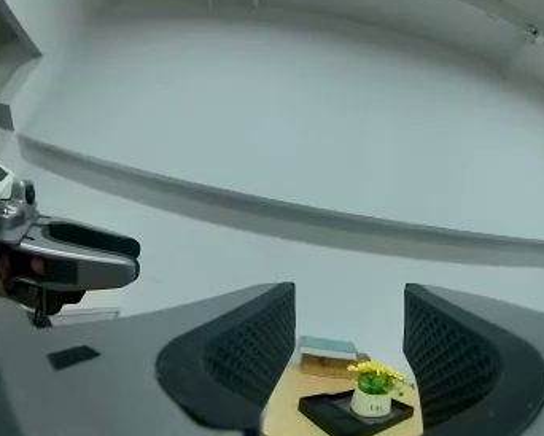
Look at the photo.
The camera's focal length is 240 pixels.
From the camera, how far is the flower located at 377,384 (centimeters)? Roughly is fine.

67 centimeters

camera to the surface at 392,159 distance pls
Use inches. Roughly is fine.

45 inches

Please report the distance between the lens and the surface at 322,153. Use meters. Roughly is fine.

1.20 meters

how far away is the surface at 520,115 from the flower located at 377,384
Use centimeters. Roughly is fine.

205 centimeters

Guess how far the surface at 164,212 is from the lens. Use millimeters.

1401 millimeters

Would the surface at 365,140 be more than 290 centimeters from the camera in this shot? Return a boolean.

False

